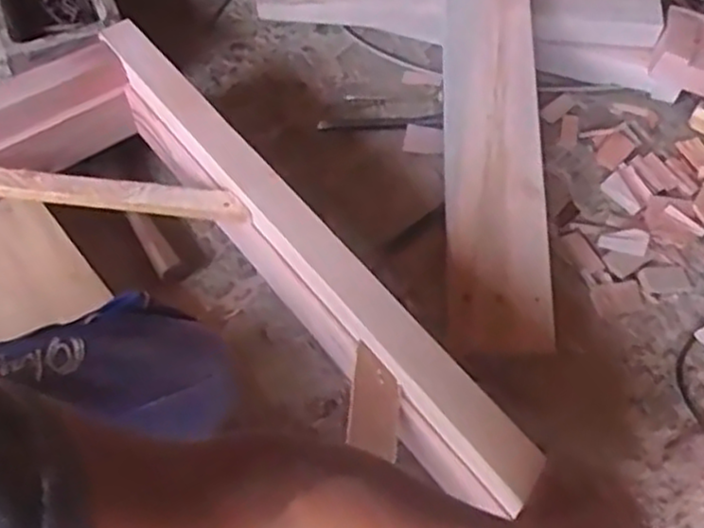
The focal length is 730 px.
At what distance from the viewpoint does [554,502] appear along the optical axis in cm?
52.9

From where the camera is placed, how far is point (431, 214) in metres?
0.90

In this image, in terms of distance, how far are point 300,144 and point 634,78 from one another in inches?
18.76

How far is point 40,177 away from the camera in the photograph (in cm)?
75.9

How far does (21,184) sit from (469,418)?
50.0cm

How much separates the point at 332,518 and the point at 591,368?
539mm

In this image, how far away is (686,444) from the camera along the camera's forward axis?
0.75 metres

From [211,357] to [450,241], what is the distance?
0.32 meters

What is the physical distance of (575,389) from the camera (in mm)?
807

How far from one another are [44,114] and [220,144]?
20.1cm

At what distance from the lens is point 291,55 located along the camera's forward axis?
106.5 cm

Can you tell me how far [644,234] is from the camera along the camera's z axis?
85.9 cm

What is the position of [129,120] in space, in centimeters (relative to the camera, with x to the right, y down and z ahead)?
(-26.2, -17.2, 87.3)

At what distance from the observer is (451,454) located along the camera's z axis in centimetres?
63.4

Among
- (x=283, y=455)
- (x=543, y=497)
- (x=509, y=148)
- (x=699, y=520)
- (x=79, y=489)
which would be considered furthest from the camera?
(x=509, y=148)

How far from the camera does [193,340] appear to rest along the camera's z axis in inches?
24.96

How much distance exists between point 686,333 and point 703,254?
0.12 meters

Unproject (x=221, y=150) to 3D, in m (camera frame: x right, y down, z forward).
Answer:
(-0.141, -0.126, 0.805)

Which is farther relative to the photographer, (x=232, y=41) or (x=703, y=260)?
(x=232, y=41)

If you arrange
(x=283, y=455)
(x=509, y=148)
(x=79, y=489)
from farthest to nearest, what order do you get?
(x=509, y=148)
(x=283, y=455)
(x=79, y=489)

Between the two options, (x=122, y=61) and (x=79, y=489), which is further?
(x=122, y=61)

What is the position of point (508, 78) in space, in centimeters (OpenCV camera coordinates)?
(18.7, -22.2, 84.5)

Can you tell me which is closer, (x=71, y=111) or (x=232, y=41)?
(x=71, y=111)
